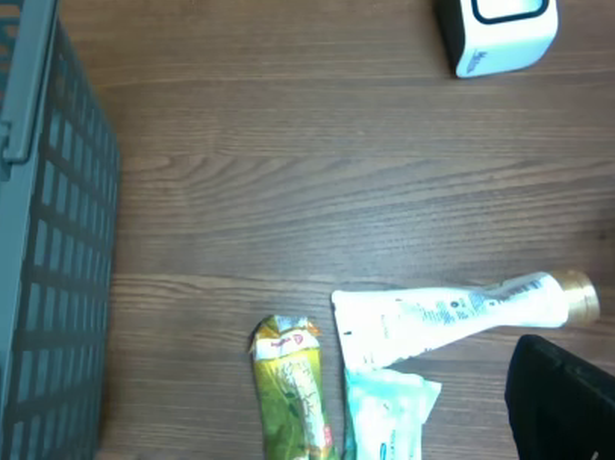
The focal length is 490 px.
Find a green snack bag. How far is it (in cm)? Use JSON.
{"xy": [287, 360], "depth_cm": 42.1}
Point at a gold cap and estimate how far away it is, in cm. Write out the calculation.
Pixel: (573, 279)
Edge pixels: (569, 271), (587, 321)
Size in the image = √((587 − 569)² + (321 − 271)²) = 53 px
Actual size ≈ 4.4 cm
Distance from the camera = focal length × actual size / size in the image = 490 × 4.4 / 53 = 40.7 cm
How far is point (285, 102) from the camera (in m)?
0.528
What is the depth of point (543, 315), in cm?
42.3
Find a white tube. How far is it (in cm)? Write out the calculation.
Pixel: (397, 323)
Edge pixels: (338, 331), (597, 308)
Size in the image = √((597 − 338)² + (331 − 308)²) = 260 px
Actual size ≈ 22.6 cm
Distance from the camera = focal length × actual size / size in the image = 490 × 22.6 / 260 = 42.6 cm
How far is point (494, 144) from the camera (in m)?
0.499
